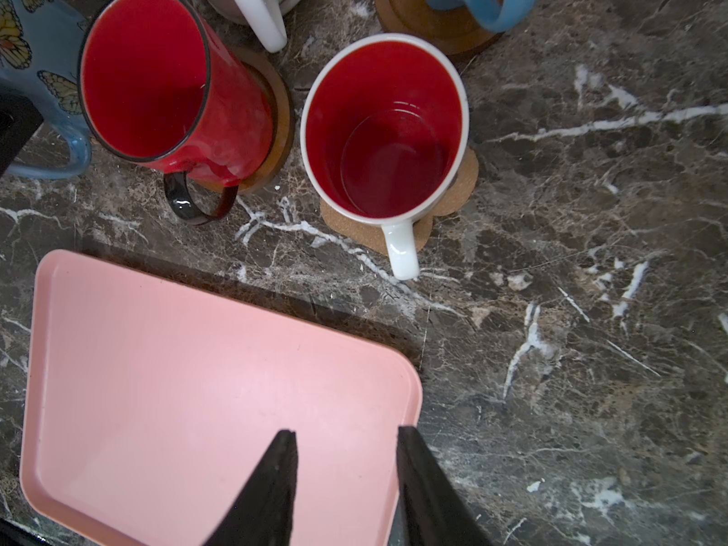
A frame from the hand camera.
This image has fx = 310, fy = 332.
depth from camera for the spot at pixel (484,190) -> 22.9 centimetres.
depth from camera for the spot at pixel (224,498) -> 28.1 centimetres.
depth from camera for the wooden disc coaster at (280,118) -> 23.7 centimetres.
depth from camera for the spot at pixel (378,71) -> 17.4 centimetres.
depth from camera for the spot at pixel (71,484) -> 30.8 centimetres.
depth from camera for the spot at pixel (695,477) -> 22.4 centimetres.
